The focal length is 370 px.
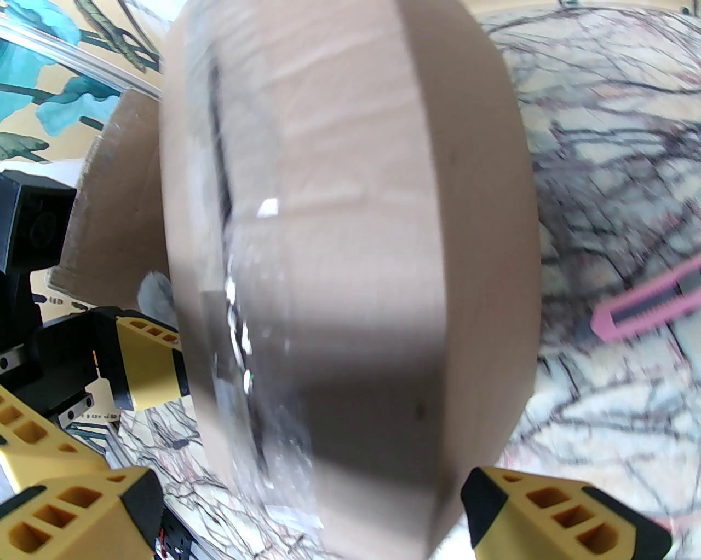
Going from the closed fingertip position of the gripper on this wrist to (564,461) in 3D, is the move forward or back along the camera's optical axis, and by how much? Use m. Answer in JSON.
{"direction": "forward", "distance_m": 0.083}

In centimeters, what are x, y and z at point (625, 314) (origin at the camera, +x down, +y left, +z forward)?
(2.1, -20.4, 17.1)

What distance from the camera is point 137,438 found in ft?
1.829

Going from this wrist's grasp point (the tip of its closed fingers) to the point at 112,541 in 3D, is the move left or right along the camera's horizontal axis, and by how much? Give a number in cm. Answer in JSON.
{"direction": "left", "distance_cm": 4.7}

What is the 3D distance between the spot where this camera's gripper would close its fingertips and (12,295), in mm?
165

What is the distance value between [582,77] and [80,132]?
837mm

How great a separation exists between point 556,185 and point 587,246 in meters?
0.056

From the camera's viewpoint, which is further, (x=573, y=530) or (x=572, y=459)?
(x=572, y=459)

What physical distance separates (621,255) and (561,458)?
143mm

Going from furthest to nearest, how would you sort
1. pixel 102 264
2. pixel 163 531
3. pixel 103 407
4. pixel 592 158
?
pixel 103 407, pixel 163 531, pixel 102 264, pixel 592 158

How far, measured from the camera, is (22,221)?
118 millimetres

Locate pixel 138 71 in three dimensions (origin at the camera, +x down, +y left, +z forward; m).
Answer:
(-0.452, 0.378, 0.612)

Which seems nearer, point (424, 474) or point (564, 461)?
point (424, 474)

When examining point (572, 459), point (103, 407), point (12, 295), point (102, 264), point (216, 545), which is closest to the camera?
point (12, 295)

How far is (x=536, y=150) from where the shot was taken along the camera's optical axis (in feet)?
0.799

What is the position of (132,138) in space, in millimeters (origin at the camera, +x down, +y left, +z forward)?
(-150, 189, 323)

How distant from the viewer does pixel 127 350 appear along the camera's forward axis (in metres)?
0.185

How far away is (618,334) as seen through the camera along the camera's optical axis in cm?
17.2

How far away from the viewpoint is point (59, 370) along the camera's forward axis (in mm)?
156

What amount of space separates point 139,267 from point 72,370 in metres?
0.189

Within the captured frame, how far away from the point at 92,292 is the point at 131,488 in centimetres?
29.2

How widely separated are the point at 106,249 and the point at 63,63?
1.937ft

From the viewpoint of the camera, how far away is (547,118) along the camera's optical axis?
240 mm

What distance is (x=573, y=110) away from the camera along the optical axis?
223 millimetres

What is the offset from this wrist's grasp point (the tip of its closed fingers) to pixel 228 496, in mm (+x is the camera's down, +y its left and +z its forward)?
(201, 104, 277)

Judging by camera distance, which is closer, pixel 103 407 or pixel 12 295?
pixel 12 295

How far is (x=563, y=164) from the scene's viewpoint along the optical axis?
0.225 meters
